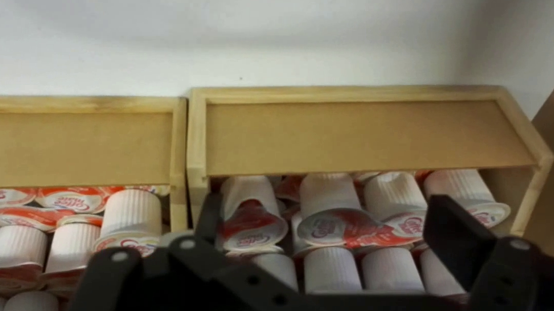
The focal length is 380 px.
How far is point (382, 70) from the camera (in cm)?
18.2
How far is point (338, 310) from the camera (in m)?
0.089
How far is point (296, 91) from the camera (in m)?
0.180
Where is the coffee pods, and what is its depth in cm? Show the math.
Location: (332, 267)
Edges: (304, 270), (357, 270)
Size in pixels = 357 - 304 = 53 px
Real size ≈ 2.7 cm
Depth = focal length * real size / size in pixels = 380 * 2.7 / 53 = 19.4 cm
